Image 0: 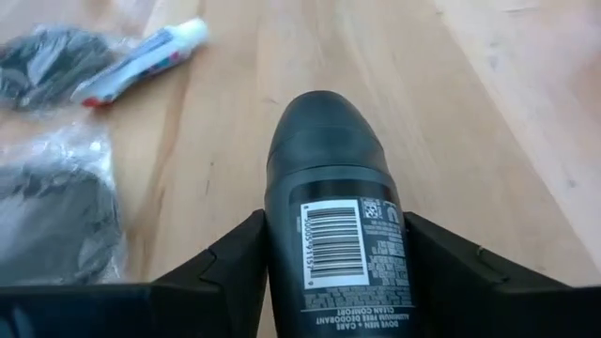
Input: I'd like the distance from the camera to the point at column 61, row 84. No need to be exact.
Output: 8 inches
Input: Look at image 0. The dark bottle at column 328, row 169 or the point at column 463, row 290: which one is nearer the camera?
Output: The point at column 463, row 290
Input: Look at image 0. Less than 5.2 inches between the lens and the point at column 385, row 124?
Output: No
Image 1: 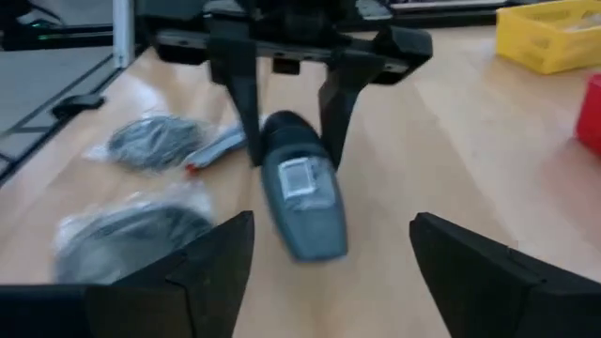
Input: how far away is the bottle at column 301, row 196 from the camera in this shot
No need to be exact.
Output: 6 inches
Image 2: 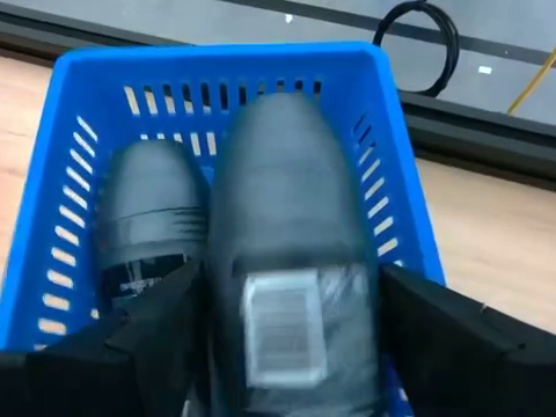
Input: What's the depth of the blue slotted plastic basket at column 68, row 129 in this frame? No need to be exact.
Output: 4 inches
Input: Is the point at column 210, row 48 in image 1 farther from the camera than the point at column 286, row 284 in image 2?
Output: Yes
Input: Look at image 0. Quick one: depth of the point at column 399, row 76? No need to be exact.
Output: 8 inches
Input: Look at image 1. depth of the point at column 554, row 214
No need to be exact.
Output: 9 inches
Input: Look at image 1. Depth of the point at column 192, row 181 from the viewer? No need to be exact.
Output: 10 inches
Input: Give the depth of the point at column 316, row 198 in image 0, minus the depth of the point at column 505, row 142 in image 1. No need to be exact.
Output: -8 inches
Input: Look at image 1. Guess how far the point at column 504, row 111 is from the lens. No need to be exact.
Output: 13 inches
